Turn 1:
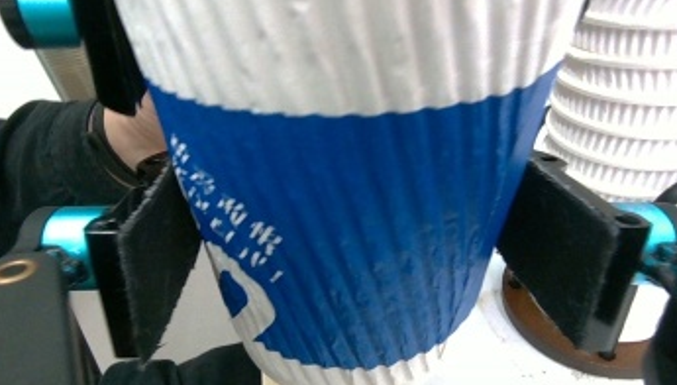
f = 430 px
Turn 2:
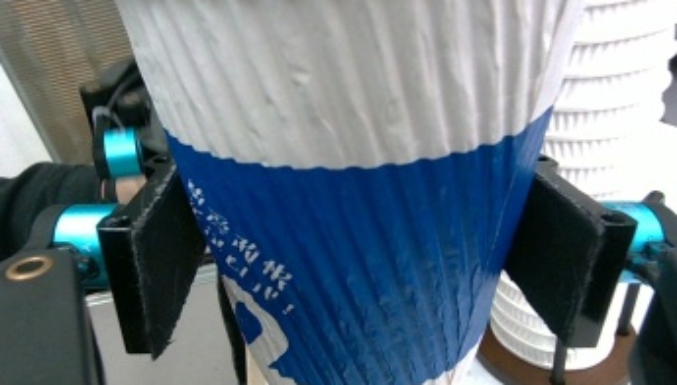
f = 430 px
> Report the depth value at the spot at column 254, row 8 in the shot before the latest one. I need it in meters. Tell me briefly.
Approximately 0.056 m.
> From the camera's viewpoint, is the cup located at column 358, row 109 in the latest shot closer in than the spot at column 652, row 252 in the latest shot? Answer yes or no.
yes
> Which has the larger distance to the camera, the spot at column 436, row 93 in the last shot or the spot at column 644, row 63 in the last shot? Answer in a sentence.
The spot at column 644, row 63 in the last shot, it's more distant.
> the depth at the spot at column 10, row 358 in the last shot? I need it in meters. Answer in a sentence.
That's 0.047 m.
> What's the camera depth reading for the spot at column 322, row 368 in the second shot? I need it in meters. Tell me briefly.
Depth: 0.087 m.
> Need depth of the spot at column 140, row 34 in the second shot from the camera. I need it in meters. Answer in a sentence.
That's 0.059 m.
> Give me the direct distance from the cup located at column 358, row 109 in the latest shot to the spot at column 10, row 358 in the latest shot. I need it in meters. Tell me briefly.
About 0.051 m.
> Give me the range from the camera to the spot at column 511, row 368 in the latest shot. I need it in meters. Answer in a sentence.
The camera is 0.286 m from the spot at column 511, row 368 in the latest shot.
